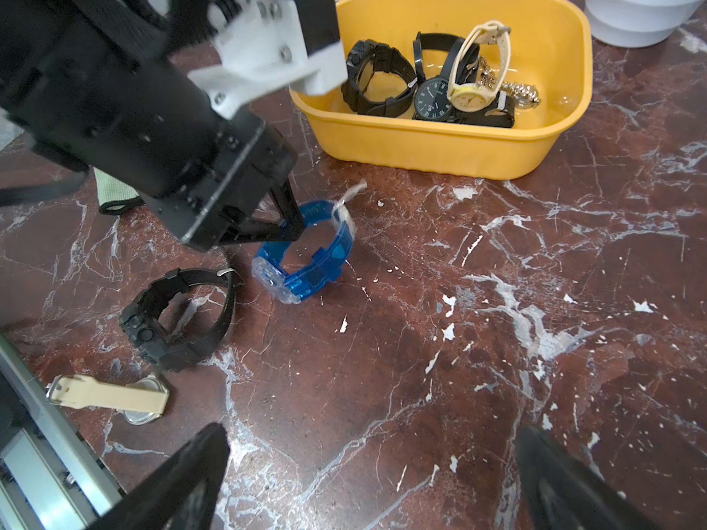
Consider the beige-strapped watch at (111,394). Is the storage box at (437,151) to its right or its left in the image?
right
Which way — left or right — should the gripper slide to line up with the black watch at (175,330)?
left
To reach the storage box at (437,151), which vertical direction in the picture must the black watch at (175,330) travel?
up
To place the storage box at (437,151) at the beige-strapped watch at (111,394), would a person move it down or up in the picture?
down
